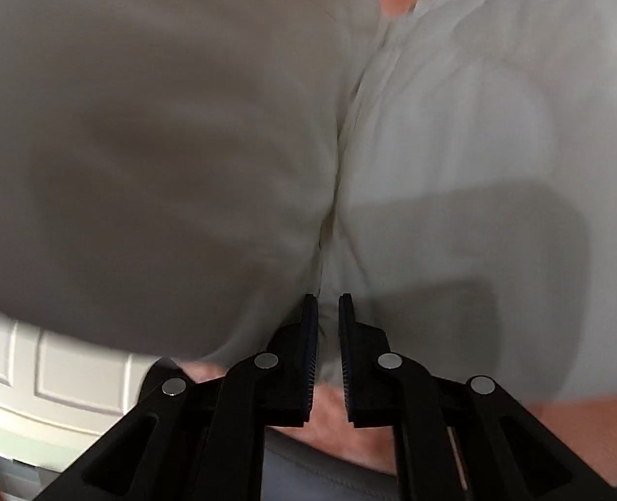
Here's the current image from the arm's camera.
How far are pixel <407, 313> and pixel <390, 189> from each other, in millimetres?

58 millimetres

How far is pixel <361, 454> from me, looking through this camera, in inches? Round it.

6 inches

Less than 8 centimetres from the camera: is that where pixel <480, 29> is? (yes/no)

No

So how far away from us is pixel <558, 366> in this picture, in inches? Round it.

3 inches

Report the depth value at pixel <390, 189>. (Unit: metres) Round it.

0.14 metres

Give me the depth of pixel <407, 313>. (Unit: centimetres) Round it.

13 centimetres

